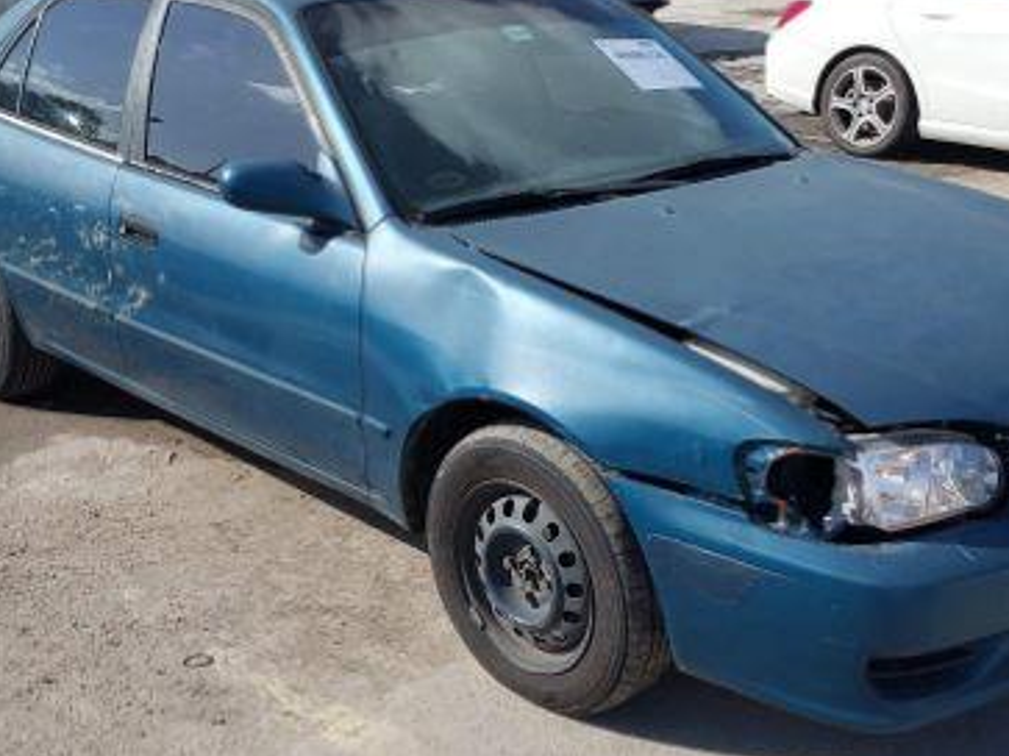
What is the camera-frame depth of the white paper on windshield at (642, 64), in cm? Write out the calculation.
Edges: (594, 43), (702, 85)
Actual span parallel to the image plane ≈ 35.1 cm
Span in the image = √((702 - 594)² + (85 - 43)²) = 116 px
Focal length ≈ 1480 px
Distance = focal length · actual span / span in the image = 1480 · 35.1 / 116 = 447.8 cm
